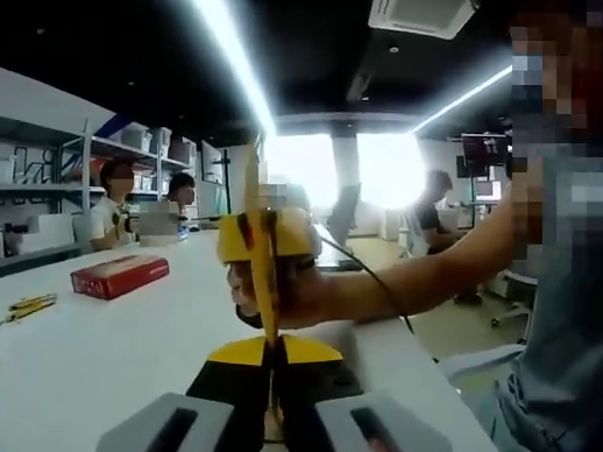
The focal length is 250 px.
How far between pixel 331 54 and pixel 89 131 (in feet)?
10.190

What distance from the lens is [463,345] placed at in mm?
1276

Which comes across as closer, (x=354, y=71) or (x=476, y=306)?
(x=476, y=306)

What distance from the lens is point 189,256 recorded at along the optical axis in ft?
2.833

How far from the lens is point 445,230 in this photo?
6.205ft

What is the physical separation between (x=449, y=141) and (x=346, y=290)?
610.2 cm

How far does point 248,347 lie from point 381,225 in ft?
16.816

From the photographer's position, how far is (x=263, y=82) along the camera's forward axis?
3.373m

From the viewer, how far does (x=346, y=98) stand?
404.8 centimetres

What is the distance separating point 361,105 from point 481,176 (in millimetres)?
2750

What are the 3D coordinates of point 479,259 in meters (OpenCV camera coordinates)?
(0.297, 0.055, 0.328)

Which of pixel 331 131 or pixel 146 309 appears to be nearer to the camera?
pixel 146 309

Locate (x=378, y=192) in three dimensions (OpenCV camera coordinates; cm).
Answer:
(160.4, -67.8, 487.9)

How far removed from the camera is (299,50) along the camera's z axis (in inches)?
103.54

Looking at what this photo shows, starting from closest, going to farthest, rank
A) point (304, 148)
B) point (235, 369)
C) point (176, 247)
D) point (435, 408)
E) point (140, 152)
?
point (235, 369), point (435, 408), point (176, 247), point (140, 152), point (304, 148)

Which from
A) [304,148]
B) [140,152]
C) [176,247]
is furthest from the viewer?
[304,148]

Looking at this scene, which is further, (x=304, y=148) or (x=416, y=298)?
(x=304, y=148)

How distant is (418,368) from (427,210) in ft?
6.459

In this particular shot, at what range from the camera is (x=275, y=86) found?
3.583 meters

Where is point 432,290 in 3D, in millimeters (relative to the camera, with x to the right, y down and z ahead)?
(207, 101, 338)

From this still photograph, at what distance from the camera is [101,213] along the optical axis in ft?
3.650

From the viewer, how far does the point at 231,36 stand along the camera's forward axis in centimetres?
187.4

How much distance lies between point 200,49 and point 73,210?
239.3 centimetres
